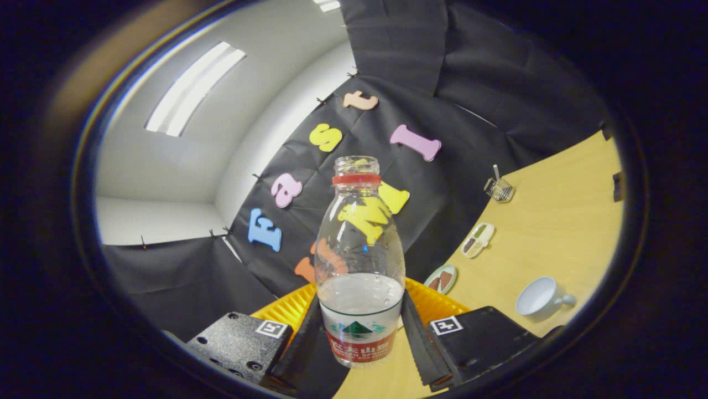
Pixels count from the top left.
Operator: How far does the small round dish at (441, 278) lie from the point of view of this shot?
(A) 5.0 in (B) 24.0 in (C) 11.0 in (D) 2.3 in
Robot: B
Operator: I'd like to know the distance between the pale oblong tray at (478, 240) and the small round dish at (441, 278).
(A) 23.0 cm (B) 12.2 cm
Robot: A
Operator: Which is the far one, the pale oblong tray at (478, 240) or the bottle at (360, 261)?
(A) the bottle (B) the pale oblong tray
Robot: B
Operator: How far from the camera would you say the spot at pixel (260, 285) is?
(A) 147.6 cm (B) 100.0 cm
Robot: B
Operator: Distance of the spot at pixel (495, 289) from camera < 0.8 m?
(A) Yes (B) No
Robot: A
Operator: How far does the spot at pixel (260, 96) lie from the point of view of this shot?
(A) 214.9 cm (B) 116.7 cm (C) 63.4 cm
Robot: B
